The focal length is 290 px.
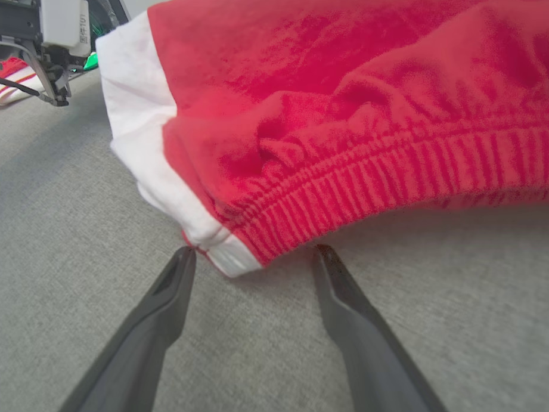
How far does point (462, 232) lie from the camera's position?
12.4cm

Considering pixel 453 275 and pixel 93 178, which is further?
pixel 93 178

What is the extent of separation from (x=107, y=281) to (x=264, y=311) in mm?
89

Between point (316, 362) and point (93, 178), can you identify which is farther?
point (93, 178)

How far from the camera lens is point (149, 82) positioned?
148 mm

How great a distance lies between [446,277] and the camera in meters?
0.112

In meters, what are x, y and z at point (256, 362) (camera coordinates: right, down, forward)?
(-0.007, 0.057, 0.103)

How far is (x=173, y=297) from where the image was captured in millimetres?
81

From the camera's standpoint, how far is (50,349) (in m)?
0.125

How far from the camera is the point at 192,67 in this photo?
0.483 feet

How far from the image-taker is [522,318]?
98 millimetres

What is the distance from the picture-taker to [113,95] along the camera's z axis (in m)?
0.151

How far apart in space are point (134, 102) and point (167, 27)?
40 mm

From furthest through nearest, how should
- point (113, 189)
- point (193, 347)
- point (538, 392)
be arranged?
1. point (113, 189)
2. point (193, 347)
3. point (538, 392)

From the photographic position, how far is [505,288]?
105 mm

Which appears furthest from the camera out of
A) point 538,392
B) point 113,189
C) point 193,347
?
point 113,189

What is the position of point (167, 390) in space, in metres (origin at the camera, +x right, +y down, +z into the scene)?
(-0.040, 0.069, 0.102)

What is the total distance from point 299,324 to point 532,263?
8.6cm

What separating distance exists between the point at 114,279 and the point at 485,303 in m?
0.161

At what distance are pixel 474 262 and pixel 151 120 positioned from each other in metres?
0.152

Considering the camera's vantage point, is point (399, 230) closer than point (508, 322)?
No

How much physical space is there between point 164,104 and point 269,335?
0.121m

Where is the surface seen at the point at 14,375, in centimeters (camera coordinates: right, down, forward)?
(-12.0, 7.8, 11.8)
